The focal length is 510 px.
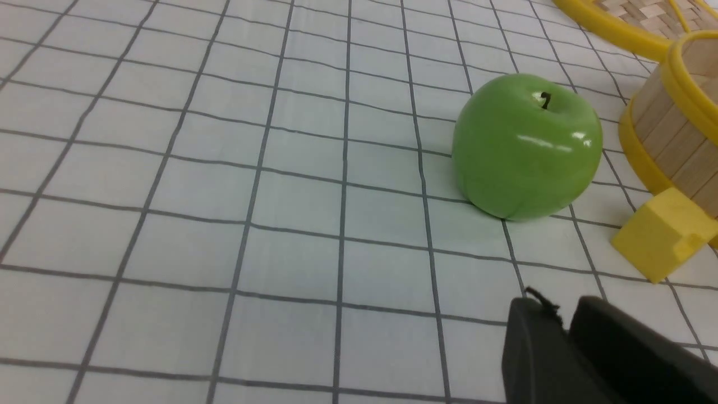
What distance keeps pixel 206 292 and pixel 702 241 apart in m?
0.26

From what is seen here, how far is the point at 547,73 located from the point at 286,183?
0.27 metres

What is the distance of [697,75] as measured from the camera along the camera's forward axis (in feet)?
1.41

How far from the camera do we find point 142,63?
32.0 cm

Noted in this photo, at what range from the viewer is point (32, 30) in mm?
320

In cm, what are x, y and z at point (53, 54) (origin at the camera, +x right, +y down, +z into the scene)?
(-18.7, -9.4, 30.9)

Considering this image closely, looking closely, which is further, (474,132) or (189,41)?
(189,41)

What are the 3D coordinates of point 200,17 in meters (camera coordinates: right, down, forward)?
(-0.118, -0.140, 0.372)

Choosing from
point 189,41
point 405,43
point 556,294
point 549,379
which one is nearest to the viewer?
point 549,379

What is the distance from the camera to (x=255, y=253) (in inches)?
9.54

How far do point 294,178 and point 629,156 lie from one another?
0.818 ft

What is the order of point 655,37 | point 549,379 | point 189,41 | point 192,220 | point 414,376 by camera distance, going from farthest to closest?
1. point 655,37
2. point 189,41
3. point 192,220
4. point 414,376
5. point 549,379

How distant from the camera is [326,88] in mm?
346

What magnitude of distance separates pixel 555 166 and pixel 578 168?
0.01 meters

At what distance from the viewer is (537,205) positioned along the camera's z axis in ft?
0.90

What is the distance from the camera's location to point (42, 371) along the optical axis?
0.19 meters

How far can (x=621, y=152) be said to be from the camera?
1.234 feet

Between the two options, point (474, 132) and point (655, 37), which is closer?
point (474, 132)

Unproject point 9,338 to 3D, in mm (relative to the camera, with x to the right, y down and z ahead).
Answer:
(-133, 49, 192)

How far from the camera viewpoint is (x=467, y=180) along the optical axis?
28.2 centimetres

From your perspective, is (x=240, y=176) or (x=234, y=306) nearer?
(x=234, y=306)

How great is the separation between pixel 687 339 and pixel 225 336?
235 mm

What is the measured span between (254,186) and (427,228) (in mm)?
97
